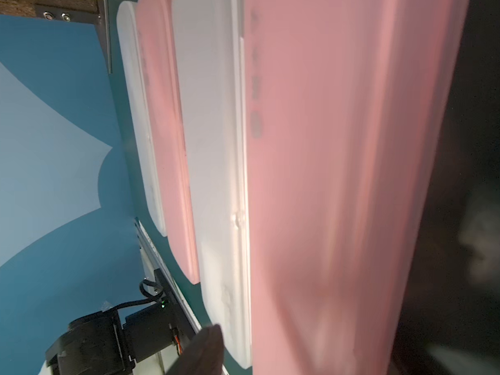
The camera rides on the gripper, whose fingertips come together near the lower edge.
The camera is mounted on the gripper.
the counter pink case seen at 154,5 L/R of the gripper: left
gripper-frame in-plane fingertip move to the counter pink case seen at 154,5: left by 9cm and up by 10cm
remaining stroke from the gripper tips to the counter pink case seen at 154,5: 14cm
